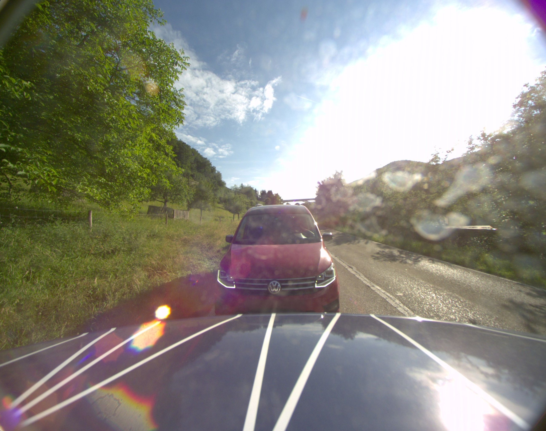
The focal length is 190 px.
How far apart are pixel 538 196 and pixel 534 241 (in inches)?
70.5

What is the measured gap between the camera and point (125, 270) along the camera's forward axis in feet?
15.2

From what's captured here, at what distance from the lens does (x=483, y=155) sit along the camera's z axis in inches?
308

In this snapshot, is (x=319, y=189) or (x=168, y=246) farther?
(x=319, y=189)

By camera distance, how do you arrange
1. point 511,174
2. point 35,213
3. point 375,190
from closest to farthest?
point 511,174
point 35,213
point 375,190

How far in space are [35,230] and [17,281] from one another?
11.8ft

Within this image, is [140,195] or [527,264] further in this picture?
[140,195]

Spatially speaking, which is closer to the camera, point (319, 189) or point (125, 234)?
point (125, 234)

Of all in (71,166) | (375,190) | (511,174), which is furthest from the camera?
(375,190)

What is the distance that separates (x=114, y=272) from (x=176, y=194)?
13.4 m

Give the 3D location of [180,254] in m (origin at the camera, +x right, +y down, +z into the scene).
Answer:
(-2.95, 1.18, 6.04)

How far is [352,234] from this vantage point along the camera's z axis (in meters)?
14.0

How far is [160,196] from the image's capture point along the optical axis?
1437 cm

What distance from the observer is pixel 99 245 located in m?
5.80

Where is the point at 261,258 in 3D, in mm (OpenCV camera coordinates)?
(-189, 607, 2815)

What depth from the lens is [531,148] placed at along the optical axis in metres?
5.30

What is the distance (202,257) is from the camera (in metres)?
7.44

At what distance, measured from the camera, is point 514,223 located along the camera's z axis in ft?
19.6

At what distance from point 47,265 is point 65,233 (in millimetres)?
1362

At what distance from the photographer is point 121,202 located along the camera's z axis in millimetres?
7329

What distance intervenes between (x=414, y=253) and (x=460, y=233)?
4175 mm

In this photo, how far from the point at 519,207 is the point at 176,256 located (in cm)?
1004

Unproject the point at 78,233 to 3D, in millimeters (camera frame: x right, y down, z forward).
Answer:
(-6343, 516, 6211)
